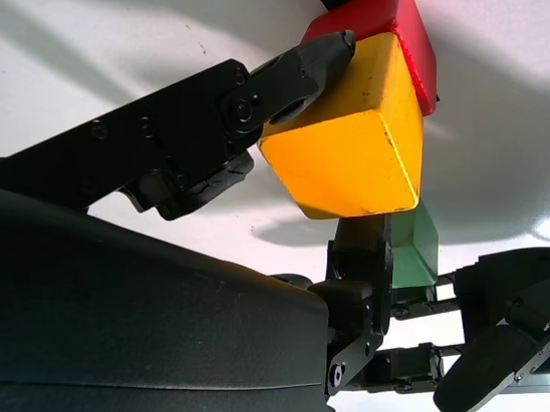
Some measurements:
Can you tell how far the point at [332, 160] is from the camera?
0.125 meters from the camera.
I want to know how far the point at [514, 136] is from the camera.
Approximately 0.216 meters.
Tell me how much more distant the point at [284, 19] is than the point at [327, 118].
About 0.086 meters further away.
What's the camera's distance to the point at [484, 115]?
It's roughly 0.211 meters from the lens.
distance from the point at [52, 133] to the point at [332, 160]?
It comes to 0.278 meters.
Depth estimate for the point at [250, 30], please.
Estimated at 0.210 meters.
